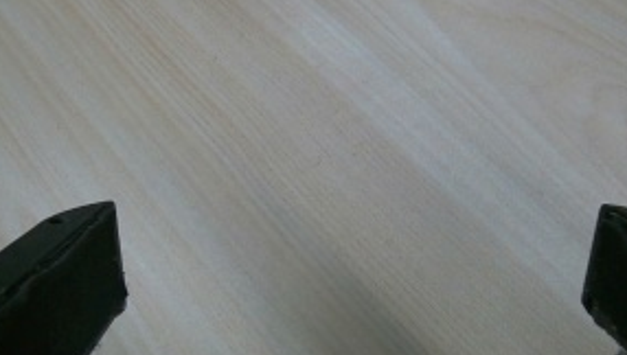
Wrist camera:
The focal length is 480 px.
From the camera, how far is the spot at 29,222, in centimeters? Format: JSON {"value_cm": 18.2}
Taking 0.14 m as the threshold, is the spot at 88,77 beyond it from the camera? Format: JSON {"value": true}
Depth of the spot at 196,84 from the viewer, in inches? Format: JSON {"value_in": 7.6}
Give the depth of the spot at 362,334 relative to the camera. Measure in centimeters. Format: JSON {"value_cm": 15.7}
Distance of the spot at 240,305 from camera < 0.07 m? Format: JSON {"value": false}
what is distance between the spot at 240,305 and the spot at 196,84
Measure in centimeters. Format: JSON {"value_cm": 9.0}
